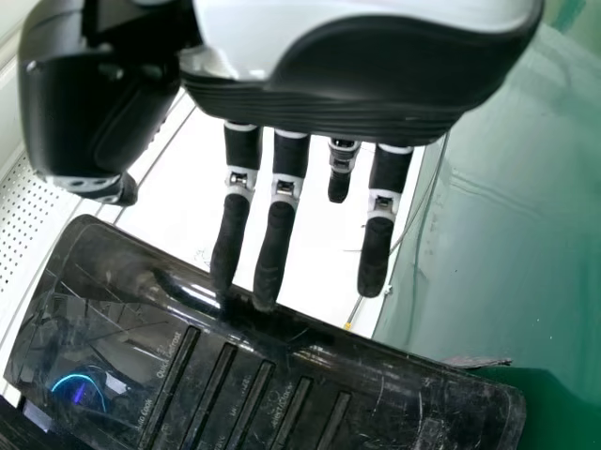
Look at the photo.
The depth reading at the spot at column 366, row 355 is 13.1 centimeters.
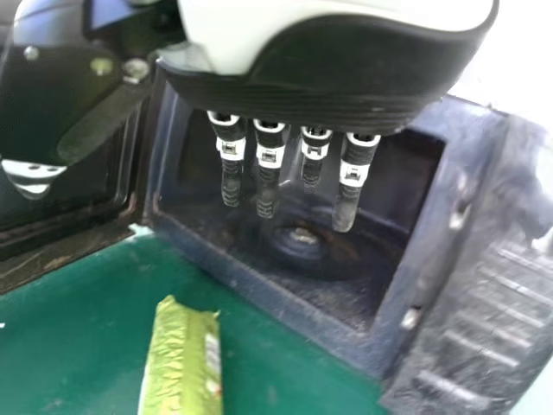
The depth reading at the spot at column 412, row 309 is 23.1 centimeters.
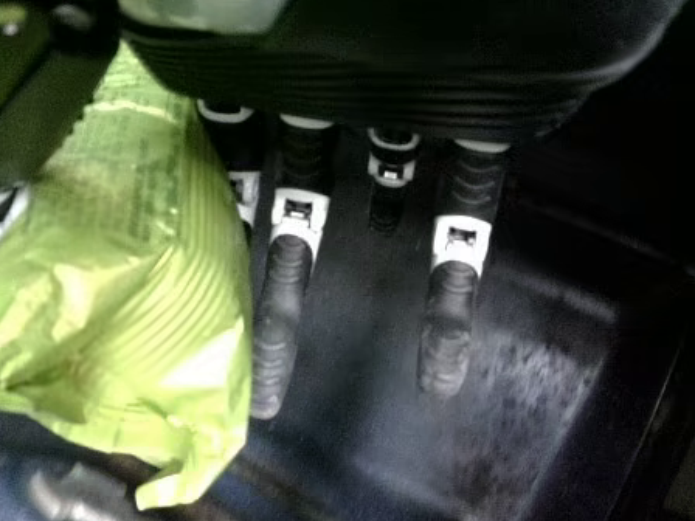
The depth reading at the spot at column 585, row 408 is 25.8 centimeters.
